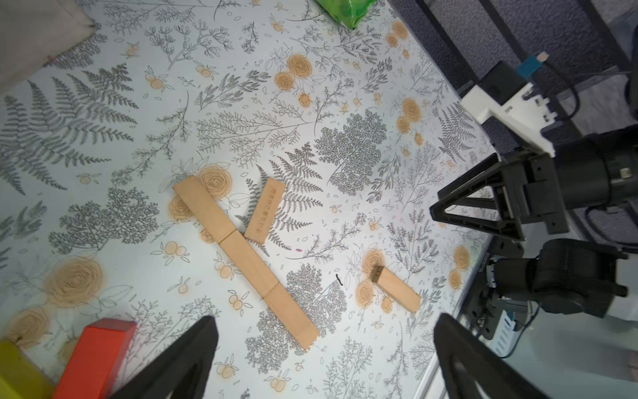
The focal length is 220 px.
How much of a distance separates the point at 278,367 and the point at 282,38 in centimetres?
42.3

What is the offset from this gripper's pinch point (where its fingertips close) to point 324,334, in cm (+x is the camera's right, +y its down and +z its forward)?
(0.3, 10.8, 18.3)

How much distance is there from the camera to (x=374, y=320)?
1.007 feet

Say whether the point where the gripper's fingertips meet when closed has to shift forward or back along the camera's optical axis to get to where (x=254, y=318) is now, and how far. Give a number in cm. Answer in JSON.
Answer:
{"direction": "forward", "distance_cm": 15.8}

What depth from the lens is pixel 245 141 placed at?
11.52 inches

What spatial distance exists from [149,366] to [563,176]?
0.983ft

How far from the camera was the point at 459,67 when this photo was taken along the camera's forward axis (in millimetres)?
516

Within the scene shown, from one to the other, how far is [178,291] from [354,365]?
225 mm

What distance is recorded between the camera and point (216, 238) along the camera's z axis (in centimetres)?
24.4

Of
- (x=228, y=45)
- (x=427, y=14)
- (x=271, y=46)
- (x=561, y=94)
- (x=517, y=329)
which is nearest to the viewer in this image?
(x=228, y=45)

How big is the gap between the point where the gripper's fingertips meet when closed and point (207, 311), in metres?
0.20

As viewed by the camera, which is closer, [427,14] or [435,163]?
[435,163]

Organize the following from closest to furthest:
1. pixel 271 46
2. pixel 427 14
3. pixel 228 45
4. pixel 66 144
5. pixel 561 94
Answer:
pixel 66 144
pixel 228 45
pixel 271 46
pixel 561 94
pixel 427 14

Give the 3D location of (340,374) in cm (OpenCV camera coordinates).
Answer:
(2.2, 20.2, 27.5)

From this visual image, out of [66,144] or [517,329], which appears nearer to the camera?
[66,144]

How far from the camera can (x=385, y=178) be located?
36.5 centimetres

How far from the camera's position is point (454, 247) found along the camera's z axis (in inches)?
15.35

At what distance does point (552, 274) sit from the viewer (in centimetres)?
31.1

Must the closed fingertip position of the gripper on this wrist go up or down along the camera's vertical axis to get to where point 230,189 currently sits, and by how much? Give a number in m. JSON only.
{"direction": "up", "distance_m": 0.060}

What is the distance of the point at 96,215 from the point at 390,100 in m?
0.44

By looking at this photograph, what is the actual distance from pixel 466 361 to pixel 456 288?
13.91 inches

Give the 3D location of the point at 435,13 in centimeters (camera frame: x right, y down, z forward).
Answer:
(24.9, -38.0, 49.1)

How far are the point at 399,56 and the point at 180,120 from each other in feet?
1.34

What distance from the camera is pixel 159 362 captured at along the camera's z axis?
2.72 inches

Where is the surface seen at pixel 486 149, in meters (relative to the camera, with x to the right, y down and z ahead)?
(0.357, -0.099, 0.485)

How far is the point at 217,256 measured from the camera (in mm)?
253

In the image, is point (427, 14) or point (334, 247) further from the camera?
point (427, 14)
